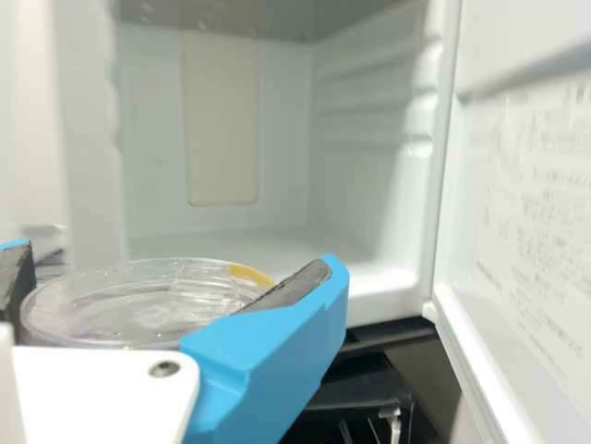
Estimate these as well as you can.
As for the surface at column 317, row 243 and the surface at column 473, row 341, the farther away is the surface at column 317, row 243.
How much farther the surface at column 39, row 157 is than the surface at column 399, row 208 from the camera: 23.8 cm.
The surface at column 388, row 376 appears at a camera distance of 37.8 cm.
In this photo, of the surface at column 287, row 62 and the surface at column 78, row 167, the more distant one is the surface at column 287, row 62.
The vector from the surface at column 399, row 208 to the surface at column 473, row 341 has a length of 16.8 cm.
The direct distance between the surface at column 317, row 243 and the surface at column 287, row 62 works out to 24.9 cm.
